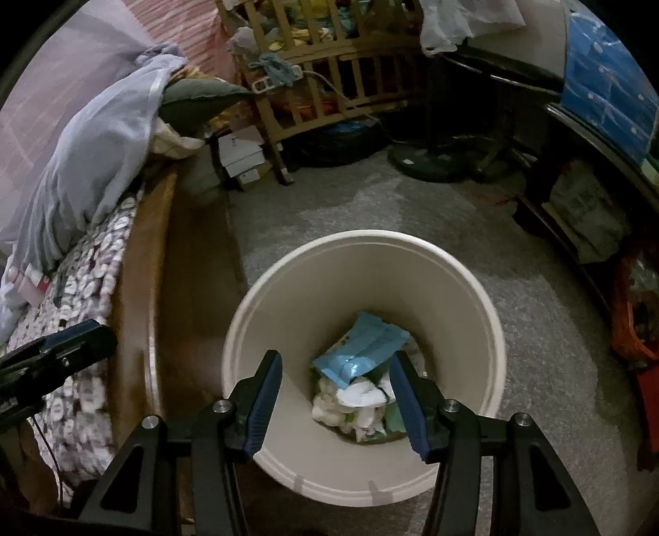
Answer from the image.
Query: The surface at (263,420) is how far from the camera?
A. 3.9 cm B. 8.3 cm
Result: B
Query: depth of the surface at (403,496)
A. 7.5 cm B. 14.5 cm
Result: B
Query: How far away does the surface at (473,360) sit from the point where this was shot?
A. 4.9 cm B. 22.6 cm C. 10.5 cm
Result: B
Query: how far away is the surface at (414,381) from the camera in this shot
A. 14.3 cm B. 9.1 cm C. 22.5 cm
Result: B
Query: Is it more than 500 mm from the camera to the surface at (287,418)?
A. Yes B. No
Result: B
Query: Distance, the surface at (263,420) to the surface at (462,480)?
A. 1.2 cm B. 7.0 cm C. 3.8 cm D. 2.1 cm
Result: B
